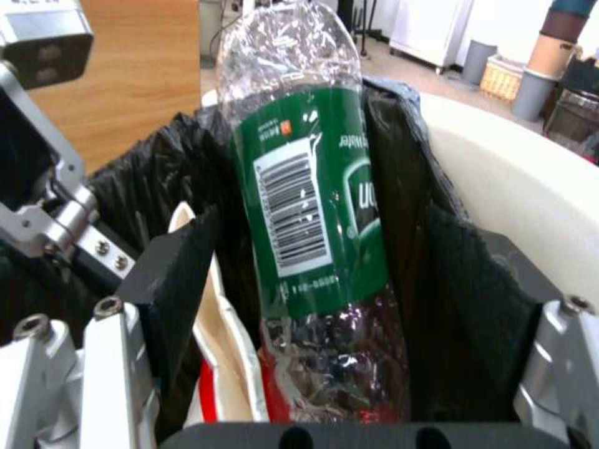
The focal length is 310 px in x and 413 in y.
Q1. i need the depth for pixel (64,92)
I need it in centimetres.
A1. 47.8cm

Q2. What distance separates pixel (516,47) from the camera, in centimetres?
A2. 256.1cm

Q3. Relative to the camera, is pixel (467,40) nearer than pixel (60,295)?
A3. No

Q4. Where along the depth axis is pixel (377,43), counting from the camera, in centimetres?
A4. 307.4cm

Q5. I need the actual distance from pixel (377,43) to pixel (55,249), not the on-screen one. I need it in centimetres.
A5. 337.7cm

